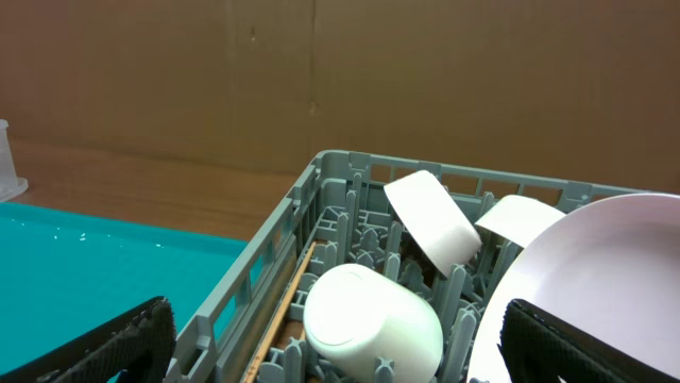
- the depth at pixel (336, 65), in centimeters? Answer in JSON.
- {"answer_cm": 55.8}
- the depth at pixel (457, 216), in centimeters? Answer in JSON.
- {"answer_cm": 31.4}
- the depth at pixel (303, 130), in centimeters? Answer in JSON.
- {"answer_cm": 61.2}
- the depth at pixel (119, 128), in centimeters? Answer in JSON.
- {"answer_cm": 67.4}
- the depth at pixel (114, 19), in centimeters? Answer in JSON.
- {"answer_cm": 58.8}
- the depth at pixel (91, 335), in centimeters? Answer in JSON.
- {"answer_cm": 7.0}
